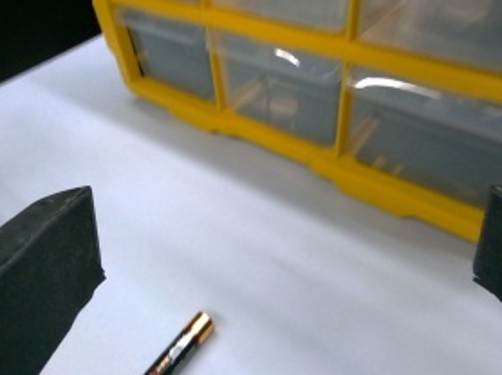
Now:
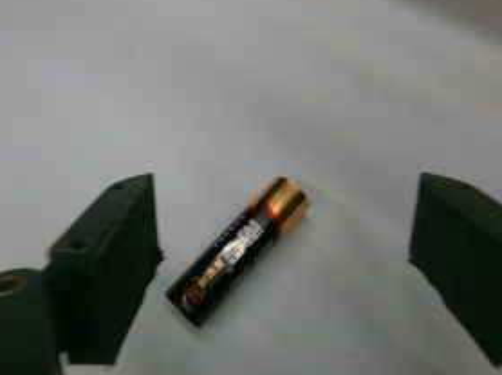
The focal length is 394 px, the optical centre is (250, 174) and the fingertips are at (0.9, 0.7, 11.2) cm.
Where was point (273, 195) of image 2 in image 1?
[195, 322]
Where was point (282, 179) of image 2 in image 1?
[200, 312]
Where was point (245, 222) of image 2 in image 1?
[181, 337]
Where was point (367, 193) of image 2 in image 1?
[250, 316]
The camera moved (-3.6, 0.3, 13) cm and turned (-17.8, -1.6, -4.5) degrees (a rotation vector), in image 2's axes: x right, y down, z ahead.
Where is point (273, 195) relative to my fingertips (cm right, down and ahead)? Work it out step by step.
Match in image 1: (195, 322)
Lens distortion: small
Without the rotation = (195, 322) rotated by (17.8, 1.6, 4.5) degrees = (203, 189)
Disparity in x = 203 − 273 = -70 px
Pixels from centre = 203 − 250 = -47 px
Depth = (focal length × move right − pixels from centre × move ahead) ÷ disparity = (394 × (-3.6) − (-47) × 13) ÷ (-70) = (-1418.4 − (-611)) ÷ (-70) = -807.4 ÷ (-70) = 11.5 cm
Right of the camera = (x − centre x) × depth ÷ focal length = (273 − 250) × 11.5 ÷ 394 = 0.7 cm
Down from the camera = (y − centre y) × depth ÷ focal length = (195 − 174) × 11.5 ÷ 394 = 0.6 cm
From the fingertips = (right, down, depth) − fingertips = (0.7, 0.6, 11.5) − (0.9, 0.7, 11.2) = (-0.2, -0.1, 0.3) cm
Between the fingers? yes
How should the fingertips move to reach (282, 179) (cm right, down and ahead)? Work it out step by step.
Match in image 1: (200, 312)
Lens distortion: small
Without the rotation = (200, 312) rotated by (17.8, 1.6, 4.5) degrees = (208, 181)
Disparity in x = 208 − 282 = -74 px
Pixels from centre = 208 − 250 = -42 px
Depth = (focal length × move right − pixels from centre × move ahead) ÷ disparity = (394 × (-3.6) − (-42) × 13) ÷ (-74) = (-1418.4 − (-546)) ÷ (-74) = -872.4 ÷ (-74) = 11.8 cm
Right of the camera = (x − centre x) × depth ÷ focal length = (282 − 250) × 11.8 ÷ 394 = 1.0 cm
Down from the camera = (y − centre y) × depth ÷ focal length = (179 − 174) × 11.8 ÷ 394 = 0.1 cm
From the fingertips = (right, down, depth) − fingertips = (1.0, 0.1, 11.8) − (0.9, 0.7, 11.2) = (0.1, -0.6, 0.6) cm
Between the fingers? maybe
